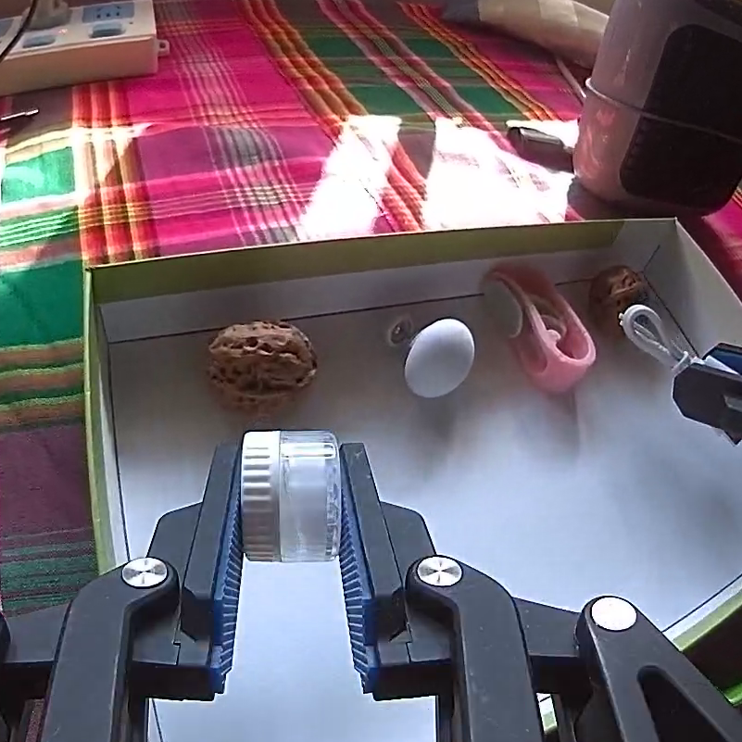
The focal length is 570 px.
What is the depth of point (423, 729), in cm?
11.4
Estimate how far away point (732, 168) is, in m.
0.234
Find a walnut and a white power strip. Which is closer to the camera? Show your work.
Walnut: pixel (259, 361), depth ≈ 15.2 cm
White power strip: pixel (110, 40), depth ≈ 28.7 cm
Depths: 15.2 < 28.7
Closer to the camera: walnut
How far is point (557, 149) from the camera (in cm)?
29.4
